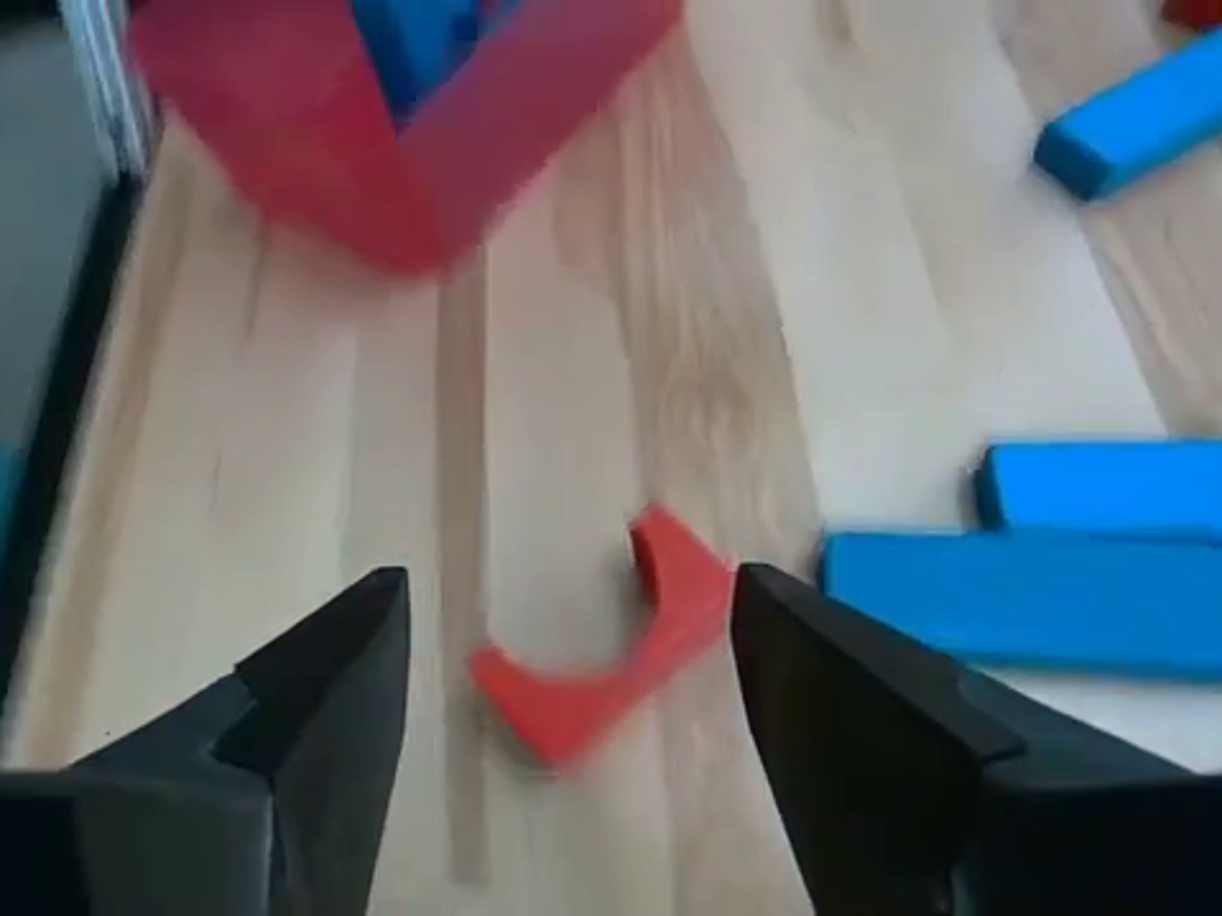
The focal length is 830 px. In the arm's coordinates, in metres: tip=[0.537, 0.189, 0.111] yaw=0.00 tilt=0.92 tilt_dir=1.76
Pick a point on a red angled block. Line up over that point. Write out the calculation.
Red angled block: pixel (559, 705)
Spot straight below the gripper: (639, 762)
Error right in the image ≈ -0.014 m
Error up in the image ≈ 0.006 m
Image right, in the arm's axes = (cos(yaw), sin(yaw)) = (cos(0.00), sin(0.00)) = (1.000, 0.000)
Image up, in the arm's axes = (-sin(yaw), cos(yaw)) = (0.000, 1.000)
Move = error right * image right + error up * image up = -0.014 * (1.000, 0.000) + 0.006 * (0.000, 1.000) = (-0.014, 0.006) m
Target = tip + move = (0.537, 0.189) + (-0.014, 0.006) = (0.523, 0.195) m
Distance to move = sqrt((-0.014)^2 + 0.006^2) = 0.015 m
Lined up before moving (within 0.02 m)? 0.015 < 0.02, so yes
